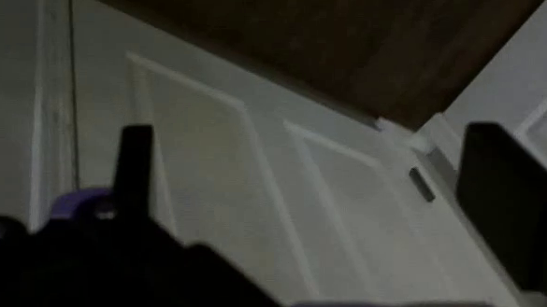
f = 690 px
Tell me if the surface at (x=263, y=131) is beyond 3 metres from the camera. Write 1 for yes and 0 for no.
0
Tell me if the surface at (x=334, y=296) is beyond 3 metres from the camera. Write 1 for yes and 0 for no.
0
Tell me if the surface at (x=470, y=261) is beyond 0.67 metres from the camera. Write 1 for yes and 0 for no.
1
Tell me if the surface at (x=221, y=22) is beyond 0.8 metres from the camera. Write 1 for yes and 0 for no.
1
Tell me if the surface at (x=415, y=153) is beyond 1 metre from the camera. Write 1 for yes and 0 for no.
1
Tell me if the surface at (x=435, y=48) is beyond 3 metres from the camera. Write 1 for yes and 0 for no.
0
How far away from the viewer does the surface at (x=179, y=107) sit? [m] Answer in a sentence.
In this image, the depth of the surface at (x=179, y=107) is roughly 1.33 metres.
